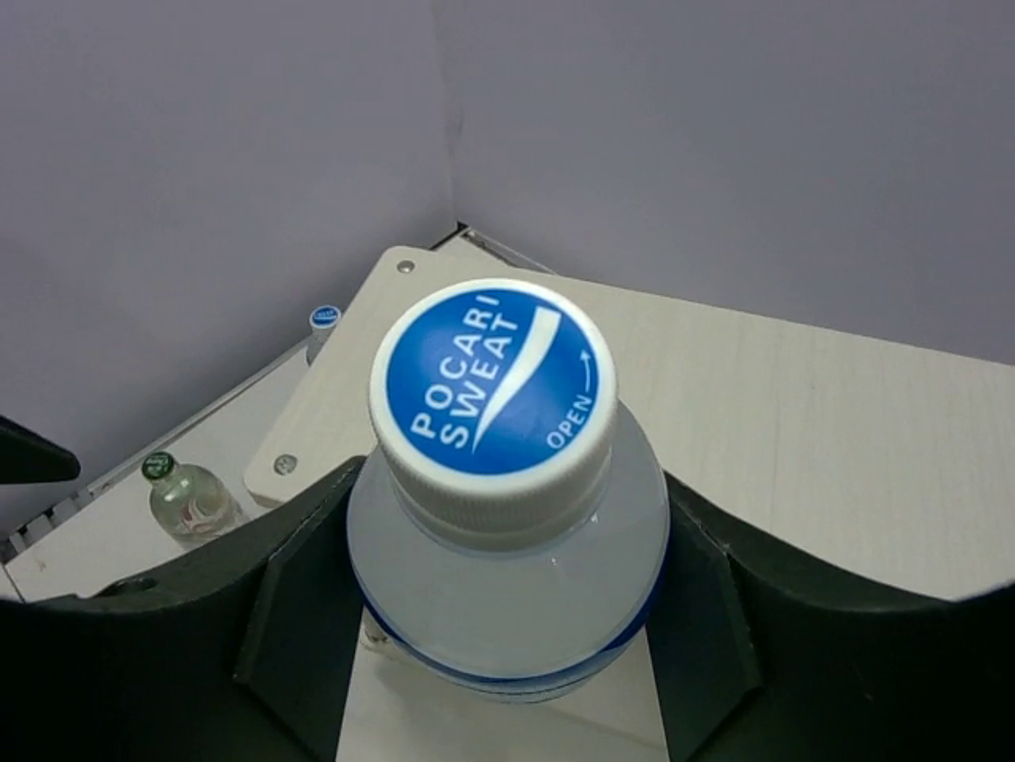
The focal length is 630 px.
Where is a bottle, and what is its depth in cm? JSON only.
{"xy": [509, 519], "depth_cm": 8.2}
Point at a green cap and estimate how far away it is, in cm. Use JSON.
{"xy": [160, 464], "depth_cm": 54.3}
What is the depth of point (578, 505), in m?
0.090
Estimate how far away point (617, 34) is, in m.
0.589
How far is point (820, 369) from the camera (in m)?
0.357
